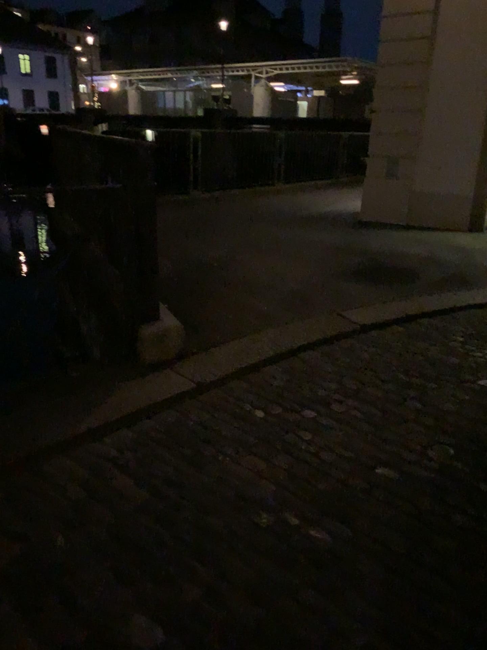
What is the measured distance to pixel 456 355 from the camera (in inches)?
129

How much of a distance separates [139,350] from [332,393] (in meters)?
1.11

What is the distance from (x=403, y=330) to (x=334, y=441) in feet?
5.05

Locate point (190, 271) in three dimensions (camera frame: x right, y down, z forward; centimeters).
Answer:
(-46, -41, 475)

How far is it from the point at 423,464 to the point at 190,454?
0.99 meters

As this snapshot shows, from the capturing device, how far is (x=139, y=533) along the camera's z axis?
187 cm

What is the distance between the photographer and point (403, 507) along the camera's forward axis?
1979mm

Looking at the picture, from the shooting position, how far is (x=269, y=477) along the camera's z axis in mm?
2172

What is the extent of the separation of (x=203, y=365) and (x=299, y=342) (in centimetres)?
72

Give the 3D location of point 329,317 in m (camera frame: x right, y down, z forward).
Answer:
(0.64, 0.00, 3.92)

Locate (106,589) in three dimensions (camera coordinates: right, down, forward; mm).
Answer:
(-414, 826, 1634)

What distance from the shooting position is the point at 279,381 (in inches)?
119

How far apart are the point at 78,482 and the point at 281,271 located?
3093 mm

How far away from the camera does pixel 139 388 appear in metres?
2.83

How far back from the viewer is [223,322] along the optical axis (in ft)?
12.2

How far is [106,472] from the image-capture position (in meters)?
2.21

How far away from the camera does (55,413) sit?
101 inches
